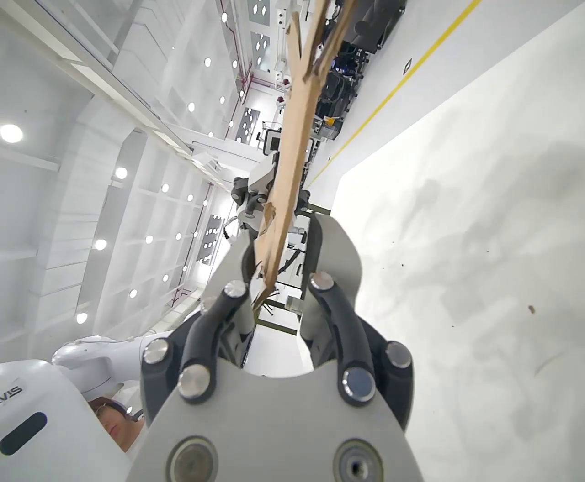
1. How far is it from the surface at 168,265 over to the surface at 222,206? In m, please.
1.88
2. Calculate the distance from the surface at 91,206 to the surface at 482,197. In m, please.
4.30
3. Is the distance from the camera to the surface at 413,263 smaller than the distance from the camera to the surface at 482,197?
no
4. How far is it from the surface at 111,61 over to the surface at 342,128? In m, please.
3.25
5. Tell me the distance from the camera to the surface at 91,206. In m, please.
3.04
6. Determine whether the surface at 222,206 is located at a distance greater than 10 m from the camera.
no
7. Which one is closer up, the surface at 168,265 or the surface at 342,128?
surface at 342,128
8. How much distance separates the camera from the surface at 111,61? In m, please.
2.66
